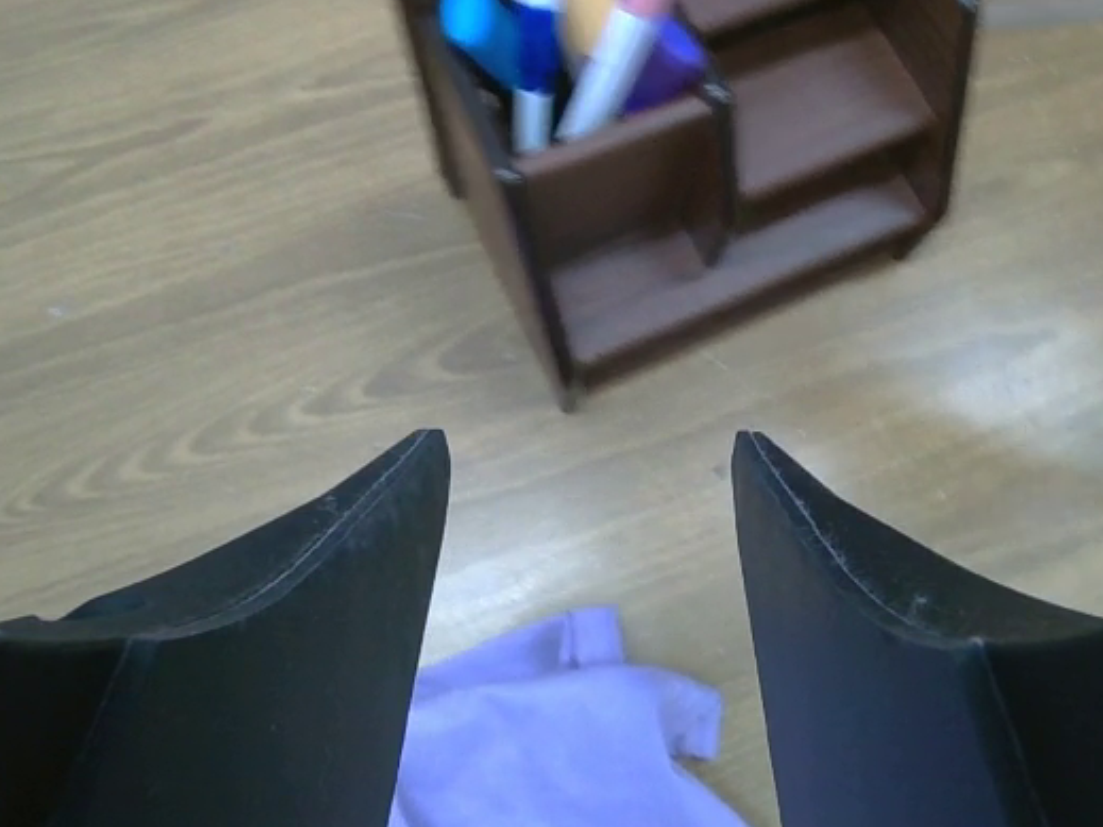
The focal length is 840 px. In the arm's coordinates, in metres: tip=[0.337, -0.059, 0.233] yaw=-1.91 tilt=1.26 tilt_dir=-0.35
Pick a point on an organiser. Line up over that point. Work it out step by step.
Organiser: at (645, 234)
Where the gripper would land: (587, 586)
Gap right in the image ≈ 0.023 m
Gap up in the image ≈ 0.137 m
Image right, in the arm's axes = (cos(yaw), sin(yaw)) = (cos(-1.91), sin(-1.91)) = (-0.333, -0.943)
Image up, in the arm's axes = (-sin(yaw), cos(yaw)) = (0.943, -0.333)
Move = gap right × image right + gap up × image up = 0.023 × (-0.333, -0.943) + 0.137 × (0.943, -0.333) = (0.122, -0.067) m
Goal = tip + move = (0.337, -0.059) + (0.122, -0.067) = (0.459, -0.126) m
Distance to move = √(0.122² + (-0.067)²) = 0.139 m
Lined up to begin with (within 0.02 m)? 0.139 ≥ 0.02, so no
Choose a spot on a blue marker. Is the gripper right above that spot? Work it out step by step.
Blue marker: at (479, 26)
Where the gripper would land: (587, 586)
Gap right in the image ≈ -0.037 m
Gap up in the image ≈ 0.157 m
Image right, in the arm's axes = (cos(yaw), sin(yaw)) = (cos(-1.91), sin(-1.91)) = (-0.333, -0.943)
Image up, in the arm's axes = (-sin(yaw), cos(yaw)) = (0.943, -0.333)
Move = gap right × image right + gap up × image up = -0.037 × (-0.333, -0.943) + 0.157 × (0.943, -0.333) = (0.160, -0.017) m
Goal = tip + move = (0.337, -0.059) + (0.160, -0.017) = (0.497, -0.076) m
Distance to move = √(0.160² + (-0.017)²) = 0.161 m
Lined up (within 0.02 m)? 0.161 ≥ 0.02, so no
